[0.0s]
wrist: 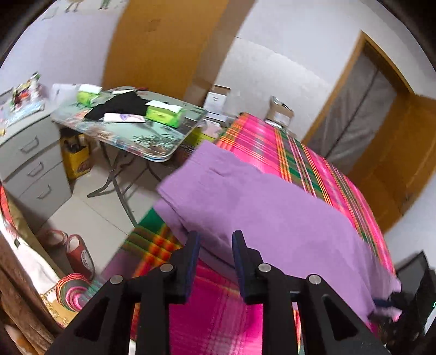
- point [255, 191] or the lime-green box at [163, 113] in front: point [255, 191]
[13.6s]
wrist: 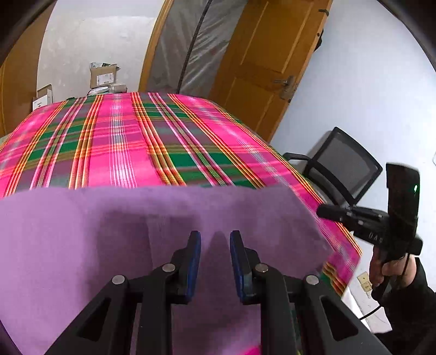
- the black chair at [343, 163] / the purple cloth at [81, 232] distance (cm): 119
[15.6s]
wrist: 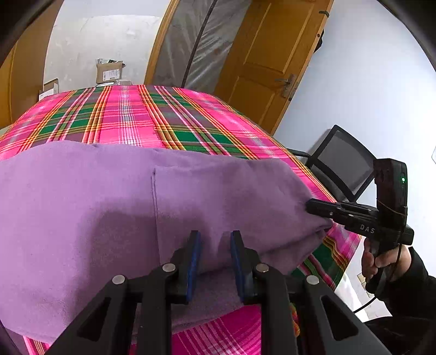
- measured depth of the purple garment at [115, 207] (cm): 11
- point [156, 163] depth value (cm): 16
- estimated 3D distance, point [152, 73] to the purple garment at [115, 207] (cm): 144
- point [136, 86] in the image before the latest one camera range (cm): 105
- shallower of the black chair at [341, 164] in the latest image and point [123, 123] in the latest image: point [123, 123] in the latest image
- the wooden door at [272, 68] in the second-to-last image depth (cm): 92
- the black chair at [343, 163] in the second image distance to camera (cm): 83
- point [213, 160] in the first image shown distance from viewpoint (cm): 22
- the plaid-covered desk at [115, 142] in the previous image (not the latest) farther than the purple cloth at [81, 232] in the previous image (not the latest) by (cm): 15
